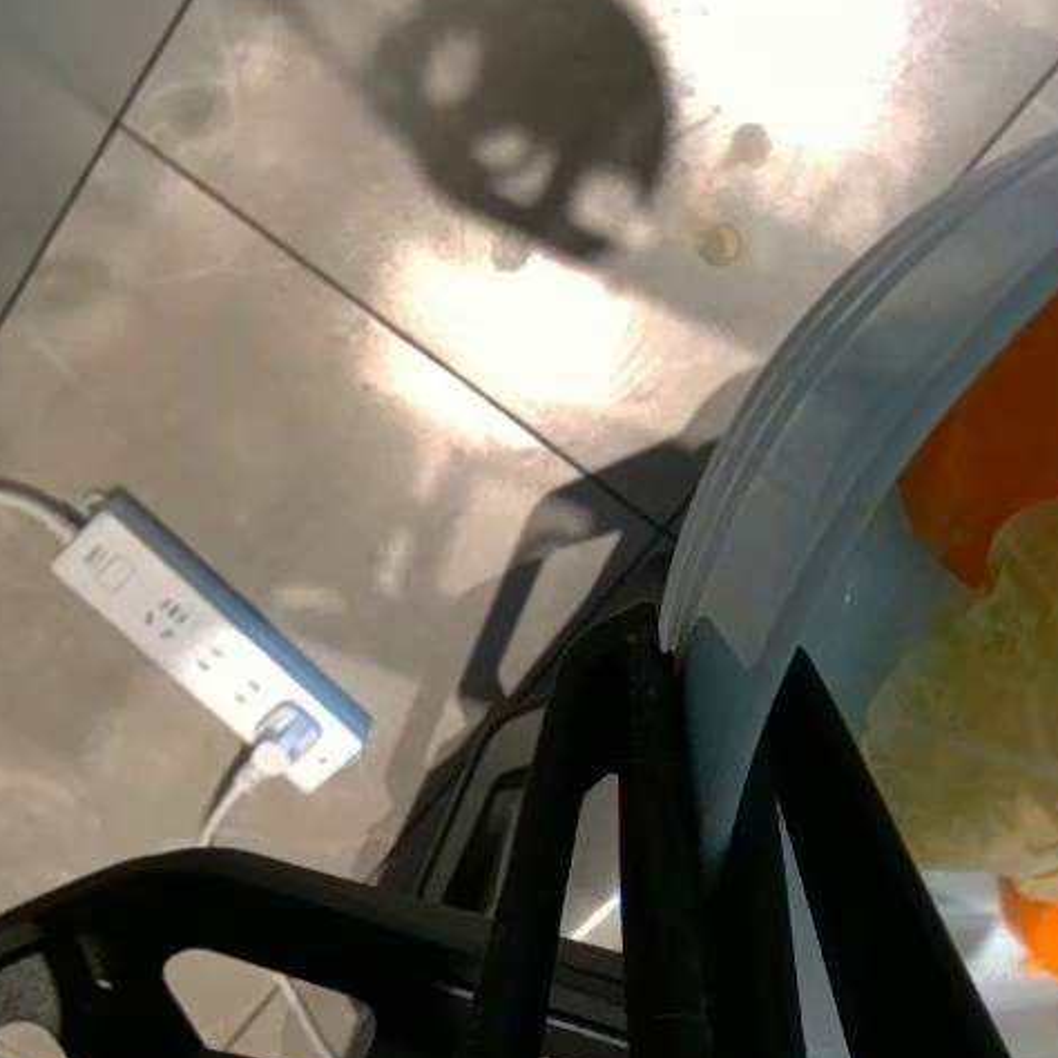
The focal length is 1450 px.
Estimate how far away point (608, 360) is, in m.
0.81
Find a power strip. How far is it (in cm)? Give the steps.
Pixel: (143, 581)
Endpoints: (84, 528), (350, 759)
Size in the image = √((350 − 84)² + (759 − 528)²) = 352 px
Real size ≈ 21.0 cm
Depth = focal length × real size ÷ size in the image = 1450 × 21.0 ÷ 352 = 86.5 cm
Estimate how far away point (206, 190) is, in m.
0.78
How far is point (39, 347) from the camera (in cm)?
81.5
